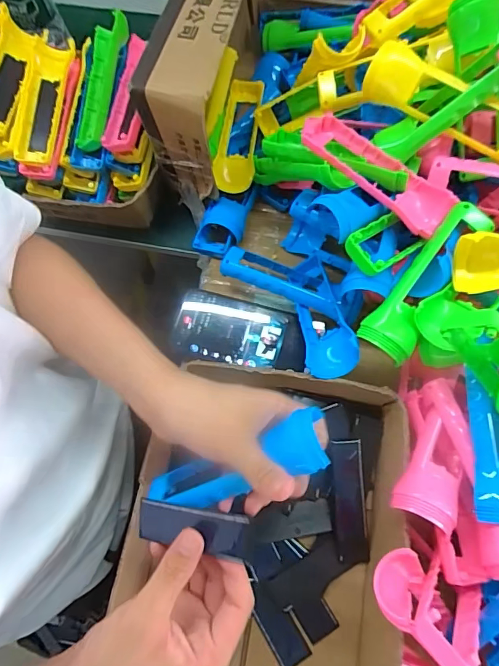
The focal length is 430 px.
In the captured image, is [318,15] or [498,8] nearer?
[498,8]

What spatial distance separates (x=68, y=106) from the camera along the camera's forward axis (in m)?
0.53

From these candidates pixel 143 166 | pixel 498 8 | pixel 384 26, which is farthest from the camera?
pixel 143 166

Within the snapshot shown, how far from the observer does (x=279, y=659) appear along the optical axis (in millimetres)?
391

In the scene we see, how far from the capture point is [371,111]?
1.524ft

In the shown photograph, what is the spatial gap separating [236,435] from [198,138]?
0.30 meters

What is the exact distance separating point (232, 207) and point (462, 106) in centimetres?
26.1

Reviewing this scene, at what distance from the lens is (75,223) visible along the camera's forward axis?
0.58 metres

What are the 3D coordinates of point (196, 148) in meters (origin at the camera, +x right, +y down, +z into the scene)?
(-0.055, -0.192, 0.444)

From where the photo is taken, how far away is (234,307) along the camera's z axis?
0.48m

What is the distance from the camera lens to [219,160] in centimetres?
52.0

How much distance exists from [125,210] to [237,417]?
352 mm

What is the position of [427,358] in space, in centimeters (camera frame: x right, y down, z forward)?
(16.2, 2.3, 38.7)

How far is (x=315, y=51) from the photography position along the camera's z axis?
45.1cm

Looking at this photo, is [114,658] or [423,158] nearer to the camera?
[114,658]

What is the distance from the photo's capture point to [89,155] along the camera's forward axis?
0.52m

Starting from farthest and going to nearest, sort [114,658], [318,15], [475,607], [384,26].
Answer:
[318,15], [384,26], [475,607], [114,658]

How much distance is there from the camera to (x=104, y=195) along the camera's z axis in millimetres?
541

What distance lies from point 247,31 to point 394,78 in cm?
38.6

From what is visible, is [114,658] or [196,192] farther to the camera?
[196,192]

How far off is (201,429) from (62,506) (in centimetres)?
16.1

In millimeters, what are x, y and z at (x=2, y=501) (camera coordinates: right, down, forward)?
(-172, 117, 298)

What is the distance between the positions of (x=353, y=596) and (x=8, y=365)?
0.37 m
